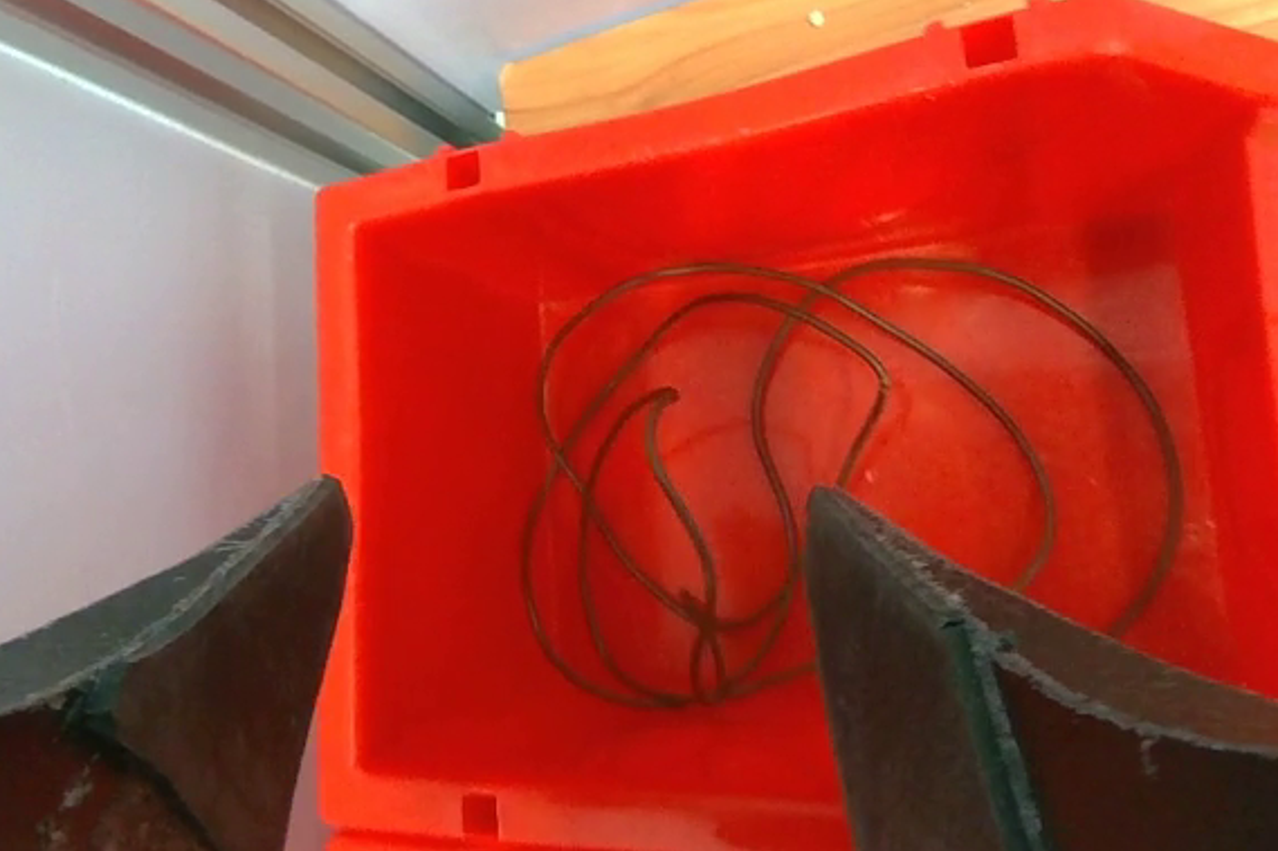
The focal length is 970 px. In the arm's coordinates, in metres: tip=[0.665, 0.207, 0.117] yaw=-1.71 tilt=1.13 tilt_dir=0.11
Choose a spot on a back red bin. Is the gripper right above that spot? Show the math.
Back red bin: at (1090, 142)
Where the gripper would land: (741, 527)
Offset right in the image ≈ 0.076 m
Offset up in the image ≈ 0.061 m
Image right, in the arm's axes = (cos(yaw), sin(yaw)) = (cos(-1.71), sin(-1.71)) = (-0.139, -0.990)
Image up, in the arm's axes = (-sin(yaw), cos(yaw)) = (0.990, -0.139)
Move = offset right * image right + offset up * image up = 0.076 * (-0.139, -0.990) + 0.061 * (0.990, -0.139) = (0.050, -0.084) m
New position = tip + move = (0.665, 0.207) + (0.050, -0.084) = (0.715, 0.123) m
Length of the move = sqrt(0.050^2 + (-0.084)^2) = 0.098 m
Lined up (within 0.02 m)? 0.098 >= 0.02, so no
